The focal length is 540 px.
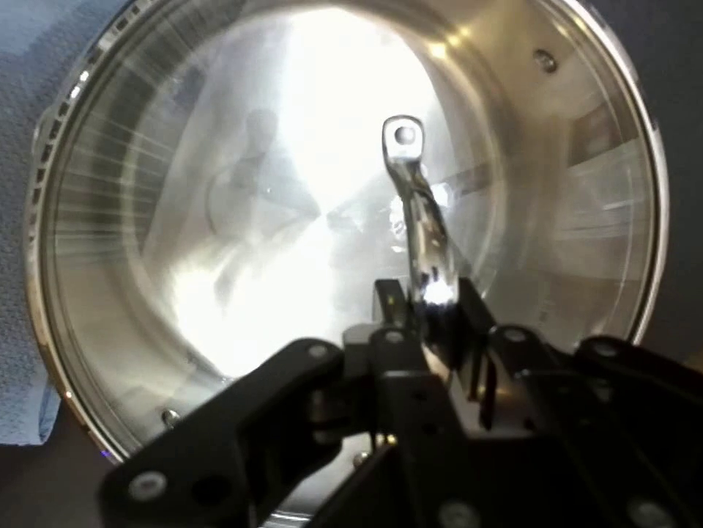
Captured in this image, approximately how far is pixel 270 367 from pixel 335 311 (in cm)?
22.6

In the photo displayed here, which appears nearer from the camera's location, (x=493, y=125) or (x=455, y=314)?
(x=455, y=314)

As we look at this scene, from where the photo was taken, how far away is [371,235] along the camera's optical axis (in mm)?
333

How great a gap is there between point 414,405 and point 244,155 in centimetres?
23.7

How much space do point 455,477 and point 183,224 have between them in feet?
0.837

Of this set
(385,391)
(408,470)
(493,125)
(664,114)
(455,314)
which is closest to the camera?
(408,470)

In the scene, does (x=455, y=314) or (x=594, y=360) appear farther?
(x=455, y=314)

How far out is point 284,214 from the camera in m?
0.319

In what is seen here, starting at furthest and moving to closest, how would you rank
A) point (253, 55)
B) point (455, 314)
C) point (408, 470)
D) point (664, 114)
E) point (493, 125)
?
point (664, 114)
point (493, 125)
point (253, 55)
point (455, 314)
point (408, 470)

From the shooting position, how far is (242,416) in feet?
0.320

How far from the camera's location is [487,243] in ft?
1.103

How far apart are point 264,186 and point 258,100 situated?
1.88 inches

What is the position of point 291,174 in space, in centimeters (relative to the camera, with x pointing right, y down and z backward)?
(-3.5, -5.2, -31.4)

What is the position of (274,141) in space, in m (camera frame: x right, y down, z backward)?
(-0.044, -0.070, -0.306)

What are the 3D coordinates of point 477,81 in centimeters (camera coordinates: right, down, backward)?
(7.1, -10.4, -30.9)

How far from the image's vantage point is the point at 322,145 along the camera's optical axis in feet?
1.027

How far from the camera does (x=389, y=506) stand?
8.1 cm

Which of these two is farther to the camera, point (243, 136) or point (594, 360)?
point (243, 136)

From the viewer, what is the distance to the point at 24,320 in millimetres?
293

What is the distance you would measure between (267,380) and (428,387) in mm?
32

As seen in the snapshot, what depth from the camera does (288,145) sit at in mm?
309

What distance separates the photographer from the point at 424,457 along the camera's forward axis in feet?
0.266

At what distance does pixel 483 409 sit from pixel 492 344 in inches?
0.74
